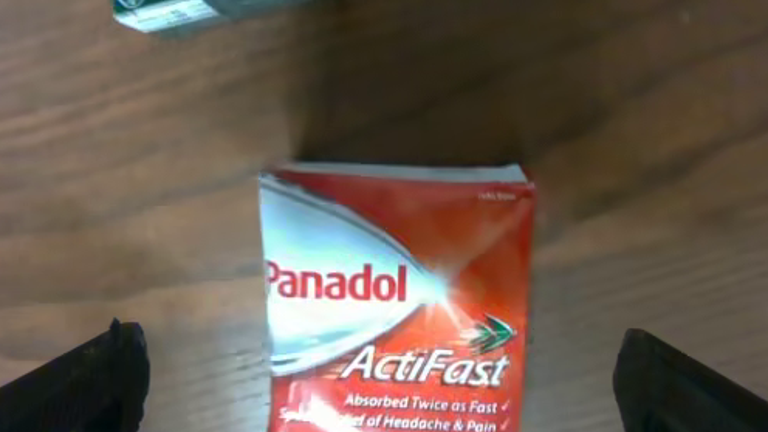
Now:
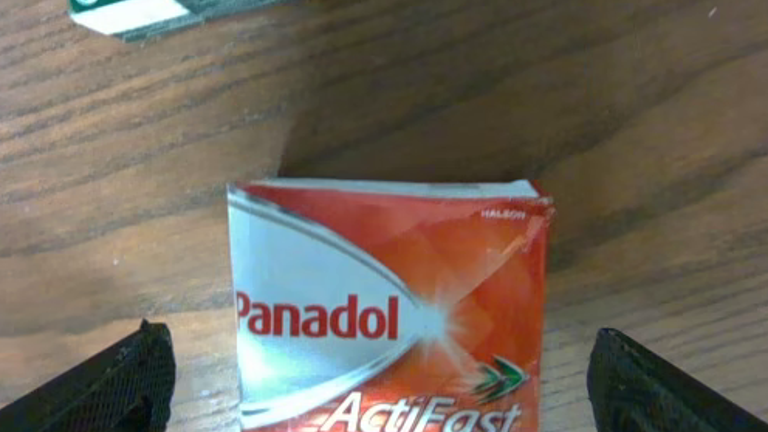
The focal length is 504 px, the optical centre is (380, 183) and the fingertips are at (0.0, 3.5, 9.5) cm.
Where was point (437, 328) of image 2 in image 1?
[439, 292]
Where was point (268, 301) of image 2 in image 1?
[295, 269]
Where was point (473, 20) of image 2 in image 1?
[471, 24]
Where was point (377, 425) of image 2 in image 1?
[387, 372]
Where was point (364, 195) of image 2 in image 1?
[378, 180]
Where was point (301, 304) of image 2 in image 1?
[323, 271]
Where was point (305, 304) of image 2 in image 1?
[327, 271]
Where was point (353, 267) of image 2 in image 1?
[368, 240]
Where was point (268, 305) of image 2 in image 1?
[295, 272]
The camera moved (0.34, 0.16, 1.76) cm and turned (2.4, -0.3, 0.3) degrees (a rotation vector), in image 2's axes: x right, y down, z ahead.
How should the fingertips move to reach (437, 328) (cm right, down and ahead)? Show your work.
Match in image 1: (439, 292)
Lens distortion: small
Without the rotation = (439, 292) rotated by (-2.4, 0.3, -0.3) degrees = (443, 314)
Disparity in y = 314 - 328 = -14 px
Pixels from centre = 314 - 183 = 131 px
Depth = (focal length · move down - pixels from centre · move ahead) / disparity = (504 · 0.16 - 131 · 1.76) / (-14) = (80.64 - 230.56) / (-14) = -149.92 / (-14) = 10.7 cm
Right of the camera = (x - centre x) · depth / focal length = (437 - 380) · 10.7 / 504 = 1.2 cm
Down from the camera = (y - centre y) · depth / focal length = (328 - 183) · 10.7 / 504 = 3.1 cm
Offset = (right, down, depth) - fingertips = (1.2, 3.1, 10.7) - (0.0, 3.5, 9.5) = (1.2, -0.4, 1.2) cm
Is that point where the fingertips would close? maybe
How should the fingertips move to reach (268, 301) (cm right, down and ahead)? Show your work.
Match in image 1: (295, 269)
Lens distortion: small
Without the rotation = (295, 269) rotated by (-2.4, 0.3, -0.3) degrees = (298, 291)
Disparity in x = 298 - 268 = 30 px
Pixels from centre = 298 - 380 = -82 px
Depth = (focal length · move right - pixels from centre · move ahead) / disparity = (504 · 0.34 - (-82) · 1.76) / 30 = (171.36 - (-144.32)) / 30 = 315.68 / 30 = 10.5 cm
Right of the camera = (x - centre x) · depth / focal length = (268 - 380) · 10.5 / 504 = -2.3 cm
Down from the camera = (y - centre y) · depth / focal length = (301 - 183) · 10.5 / 504 = 2.5 cm
Offset = (right, down, depth) - fingertips = (-2.3, 2.5, 10.5) - (0.0, 3.5, 9.5) = (-2.3, -1.0, 1.0) cm
Is that point where the fingertips would close? maybe
